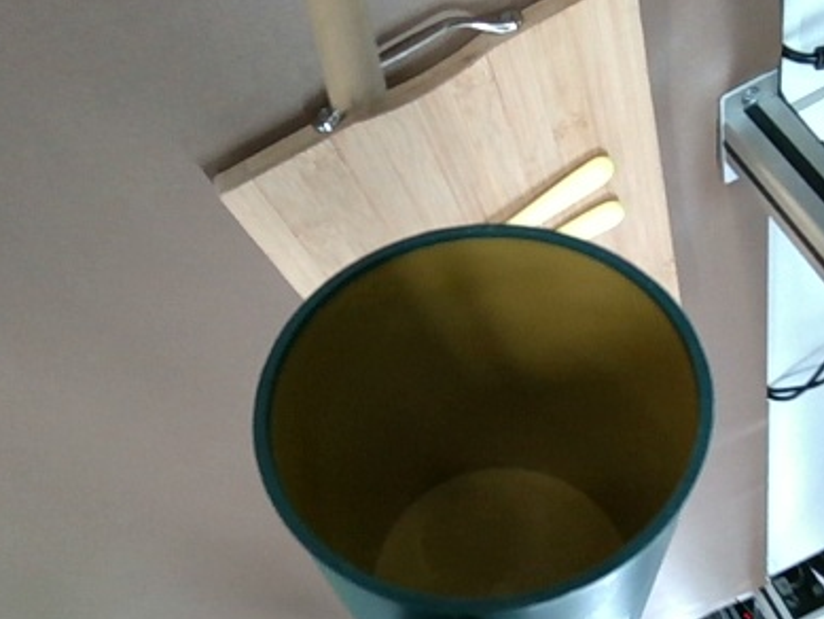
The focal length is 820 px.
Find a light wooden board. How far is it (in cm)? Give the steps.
Location: (462, 143)
Edge pixels: (219, 189), (653, 128)
Size in the image = sqrt((653 - 219)^2 + (189 - 128)^2) = 438 px
Actual size: about 25.7 cm
Depth = focal length * actual size / size in the image = 820 * 25.7 / 438 = 48.1 cm
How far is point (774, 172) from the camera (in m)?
0.505
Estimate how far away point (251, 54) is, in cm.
38.2
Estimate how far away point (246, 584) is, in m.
0.785
